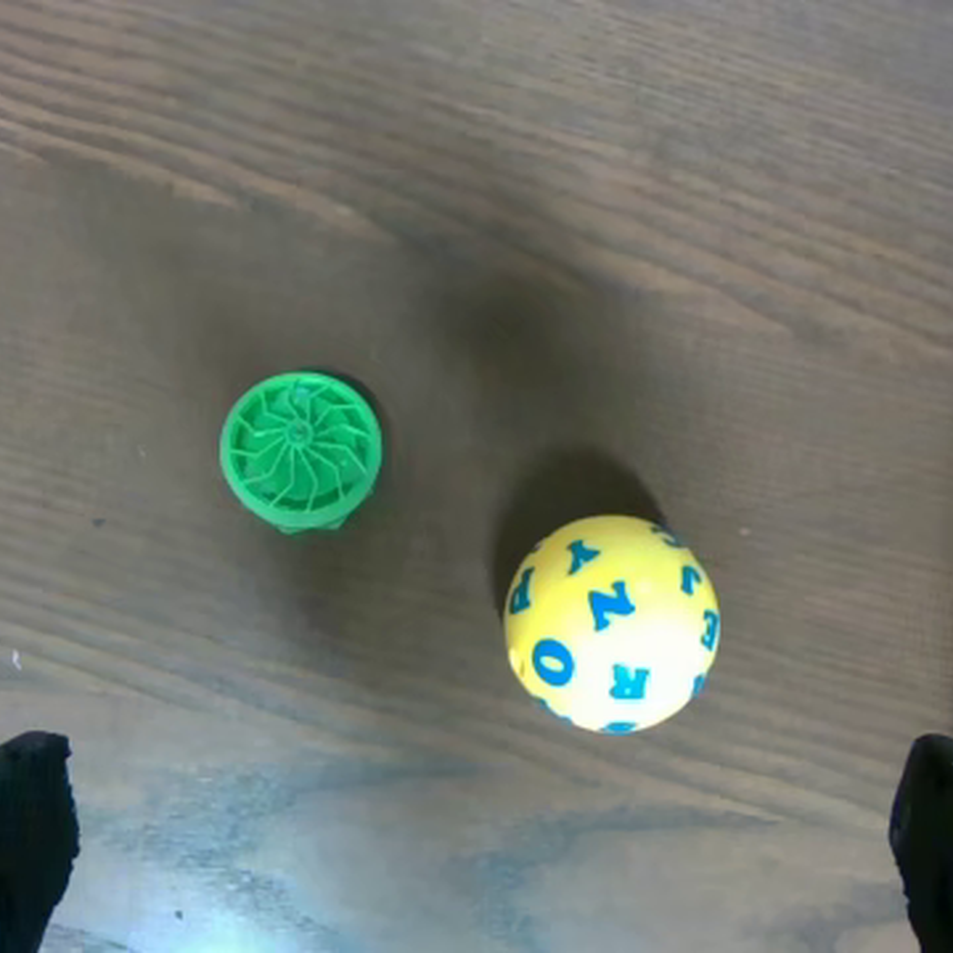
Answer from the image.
1. Sliding a ruler held flat across the picture from its top edge downward, which of the green toy at (303, 435) or the yellow ball at (610, 618) does the ruler reach first?
The green toy
2. Suppose the green toy at (303, 435) gets nudged to the right in the picture; would it end up more centred?
Yes
3. Which of the green toy at (303, 435) or the yellow ball at (610, 618) has the larger y coordinate if y increases upward in the image?
The green toy
4. Which way should I push the yellow ball at (610, 618) to get it farther from the green toy at (303, 435): right or left, from the camera's view?
Right
